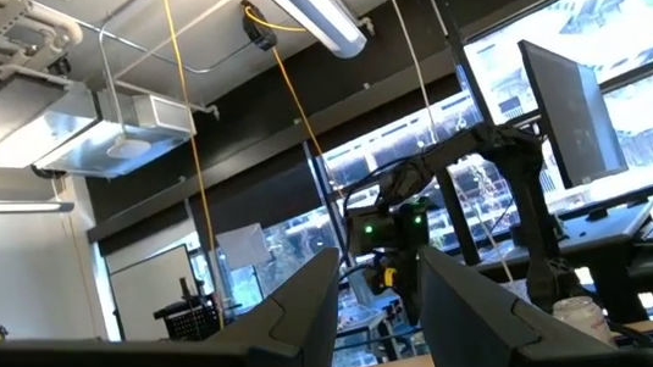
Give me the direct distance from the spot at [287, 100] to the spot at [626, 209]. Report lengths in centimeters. 282.3 centimeters
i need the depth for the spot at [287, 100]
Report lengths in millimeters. 3589 millimeters
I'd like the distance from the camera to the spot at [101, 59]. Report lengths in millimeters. 2942 millimeters
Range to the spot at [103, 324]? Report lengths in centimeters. 393.8 centimeters
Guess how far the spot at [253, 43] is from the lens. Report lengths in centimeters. 314.6 centimeters
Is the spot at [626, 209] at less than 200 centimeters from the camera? yes
